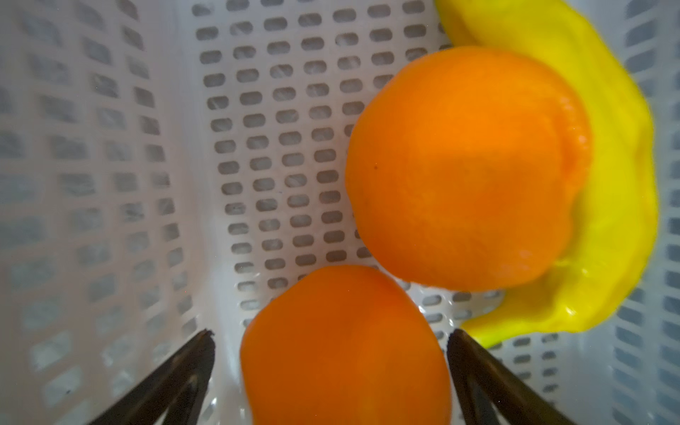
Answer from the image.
Q: In the wrist image, what vertical offset does the white basket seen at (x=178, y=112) have from the end effector's pointing axis?
A: 76 mm up
Q: what's the in-plane offset to the orange seen at (x=468, y=157) from the tool tip's line
A: 37 mm to the right, 71 mm up
Q: does the gripper need to shift right to line up with the white basket
(yes/no)
A: no
